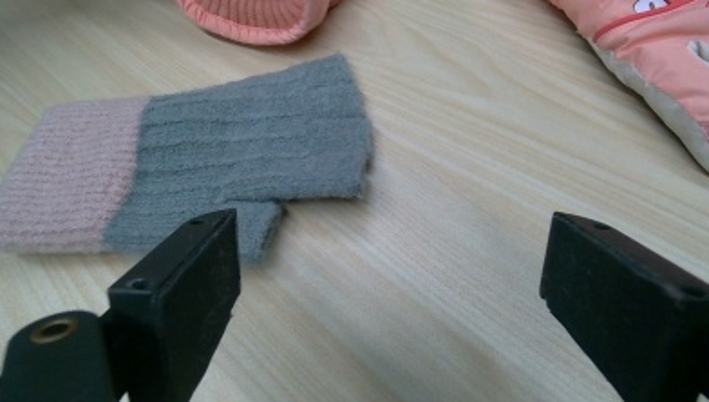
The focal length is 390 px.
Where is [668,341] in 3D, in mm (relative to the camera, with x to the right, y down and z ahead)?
(50, 22, 62)

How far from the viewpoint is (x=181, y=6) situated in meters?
0.225

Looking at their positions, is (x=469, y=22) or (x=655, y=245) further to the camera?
(x=469, y=22)

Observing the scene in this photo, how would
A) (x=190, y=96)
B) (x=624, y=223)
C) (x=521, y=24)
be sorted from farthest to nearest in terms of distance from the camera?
(x=521, y=24) > (x=190, y=96) > (x=624, y=223)

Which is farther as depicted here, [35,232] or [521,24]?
[521,24]

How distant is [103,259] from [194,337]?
11.0cm

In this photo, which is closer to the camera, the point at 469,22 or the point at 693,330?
the point at 693,330

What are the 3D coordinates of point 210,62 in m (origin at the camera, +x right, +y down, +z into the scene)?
(-0.081, -0.078, 0.220)

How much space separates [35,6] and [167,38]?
0.402 ft

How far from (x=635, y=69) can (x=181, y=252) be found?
19.1cm

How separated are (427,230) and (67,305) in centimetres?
14.1

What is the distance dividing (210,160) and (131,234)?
1.70 inches

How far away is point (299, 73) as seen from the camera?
200 millimetres

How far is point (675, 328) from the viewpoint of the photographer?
62mm

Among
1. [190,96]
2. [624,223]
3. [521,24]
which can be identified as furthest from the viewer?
[521,24]

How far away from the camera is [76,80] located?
0.222 metres

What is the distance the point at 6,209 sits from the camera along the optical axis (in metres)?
0.153

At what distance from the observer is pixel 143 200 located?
0.159 metres

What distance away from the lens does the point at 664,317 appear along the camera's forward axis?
63 mm

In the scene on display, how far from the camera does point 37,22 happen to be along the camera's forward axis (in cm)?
26.0

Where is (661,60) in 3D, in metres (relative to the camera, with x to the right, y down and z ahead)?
(0.125, -0.057, 0.160)

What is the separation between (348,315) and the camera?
0.138 m

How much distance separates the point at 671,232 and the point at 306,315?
0.448 feet
